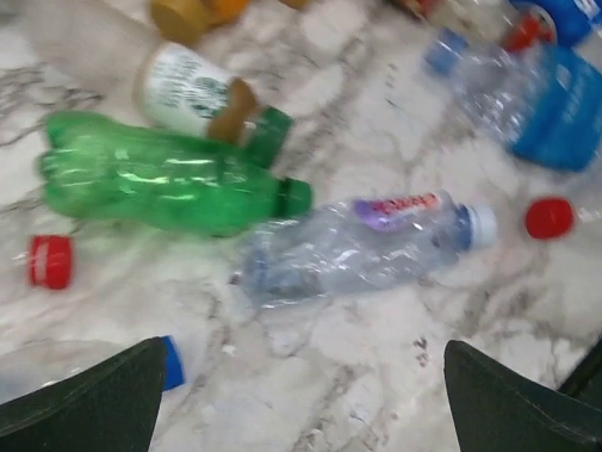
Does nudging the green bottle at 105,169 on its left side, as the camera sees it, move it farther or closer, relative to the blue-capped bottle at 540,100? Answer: closer
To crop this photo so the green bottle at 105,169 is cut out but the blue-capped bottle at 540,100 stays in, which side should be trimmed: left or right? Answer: left
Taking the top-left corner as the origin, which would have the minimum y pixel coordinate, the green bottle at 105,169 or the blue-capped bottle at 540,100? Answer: the blue-capped bottle
